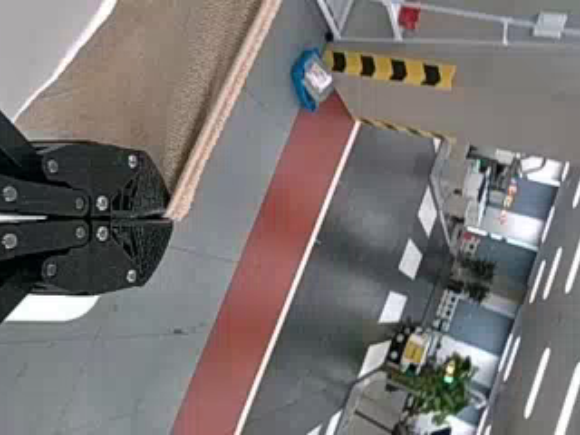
1. Which of the point at column 341, row 140 and the point at column 267, row 182 is at the greater distance from the camera? Reply in plain English.
The point at column 341, row 140 is more distant.
2. I'd like the distance from the camera to the point at column 283, row 183. Round it. Reply in plain English.
Roughly 8 feet.
3. is the point at column 568, row 156 more distant from the lens than the point at column 579, row 129
Write 1 for yes and 0 for no.
1
4. Compute the depth of the point at column 182, row 328 in camera coordinates. Round it. Reply in plain English.
Depth: 7 feet.
5. Would the point at column 439, row 22 be more than 20 feet from the camera in this shot? Write 1 for yes and 0 for no.
0
